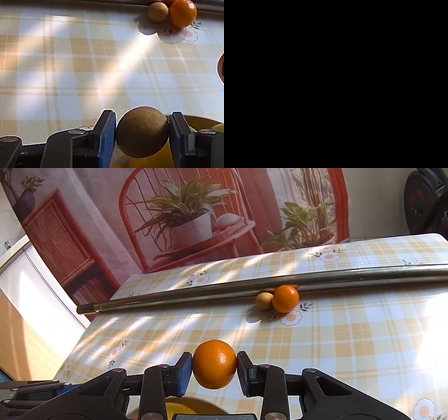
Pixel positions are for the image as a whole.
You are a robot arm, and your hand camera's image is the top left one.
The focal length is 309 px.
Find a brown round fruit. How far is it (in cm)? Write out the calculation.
Position in the image: (142, 131)
Endpoints: (142, 106), (142, 157)
Size in pixels = 157 − 106 = 51 px
True size ≈ 2.3 cm
Distance = focal length × true size / size in pixels = 309 × 2.3 / 51 = 13.9 cm
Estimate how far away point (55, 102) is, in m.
0.256
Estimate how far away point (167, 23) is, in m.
0.389
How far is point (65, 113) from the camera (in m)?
0.251
